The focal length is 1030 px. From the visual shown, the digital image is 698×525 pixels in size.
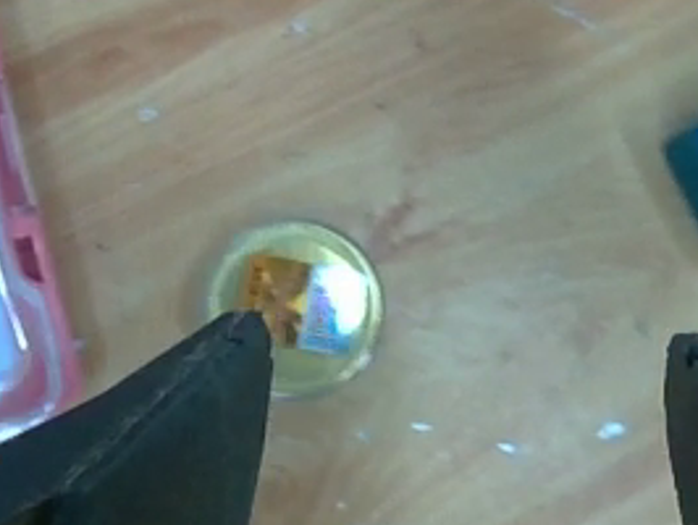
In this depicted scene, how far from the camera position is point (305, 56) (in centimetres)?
23.6

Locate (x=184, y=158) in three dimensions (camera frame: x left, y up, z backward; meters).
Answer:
(0.036, 0.023, -0.232)

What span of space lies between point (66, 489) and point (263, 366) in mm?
66

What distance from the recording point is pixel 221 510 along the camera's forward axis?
129 mm

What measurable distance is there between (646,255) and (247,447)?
0.447 feet

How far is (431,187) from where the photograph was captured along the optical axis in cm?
23.9

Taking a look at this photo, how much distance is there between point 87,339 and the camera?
0.747ft

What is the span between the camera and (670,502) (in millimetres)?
244

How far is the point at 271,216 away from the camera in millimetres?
234

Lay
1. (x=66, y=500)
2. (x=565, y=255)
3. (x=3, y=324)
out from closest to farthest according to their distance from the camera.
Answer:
(x=66, y=500) → (x=3, y=324) → (x=565, y=255)

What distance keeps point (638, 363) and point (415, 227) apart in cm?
6.4

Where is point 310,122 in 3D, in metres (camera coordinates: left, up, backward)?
(0.008, 0.032, -0.236)

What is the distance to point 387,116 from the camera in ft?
0.781

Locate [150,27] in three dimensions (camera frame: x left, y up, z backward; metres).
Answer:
(0.043, 0.052, -0.232)

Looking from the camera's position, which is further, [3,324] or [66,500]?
[3,324]

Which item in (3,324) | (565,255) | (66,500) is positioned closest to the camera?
(66,500)

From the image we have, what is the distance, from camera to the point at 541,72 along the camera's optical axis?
0.244 metres

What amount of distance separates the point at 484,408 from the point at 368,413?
27mm

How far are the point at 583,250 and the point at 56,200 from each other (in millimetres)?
121

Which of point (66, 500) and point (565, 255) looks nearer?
point (66, 500)

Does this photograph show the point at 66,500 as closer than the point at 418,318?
Yes

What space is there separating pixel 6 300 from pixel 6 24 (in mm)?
60

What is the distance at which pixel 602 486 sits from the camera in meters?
0.241
